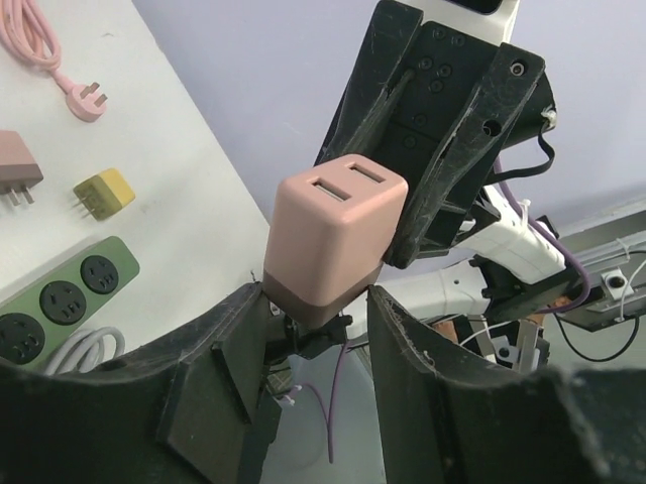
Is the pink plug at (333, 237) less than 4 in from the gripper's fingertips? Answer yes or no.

yes

